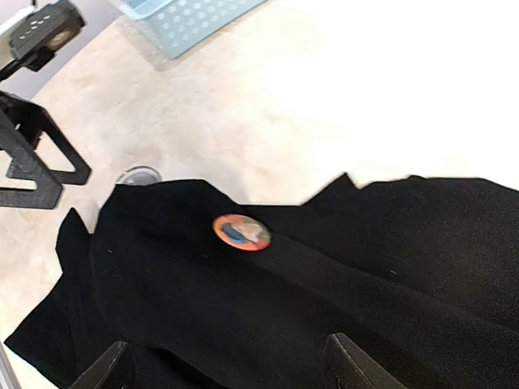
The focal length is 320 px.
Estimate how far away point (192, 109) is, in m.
0.34
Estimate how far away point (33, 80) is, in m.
0.47
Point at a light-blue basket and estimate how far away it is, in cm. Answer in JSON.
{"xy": [177, 5], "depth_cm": 31.6}
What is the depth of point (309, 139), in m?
0.28
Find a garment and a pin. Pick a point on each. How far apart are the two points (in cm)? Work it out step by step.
Garment: at (403, 266), depth ≈ 20.9 cm
Pin: at (242, 231), depth ≈ 24.3 cm
Difference across the image ≈ 12.4 cm
Depth difference = 24.3 - 20.9 = 3.4 cm
Straight-line distance = √(difference across the image² + depth difference²) = √(12.4² + 3.4²) = 12.9 cm
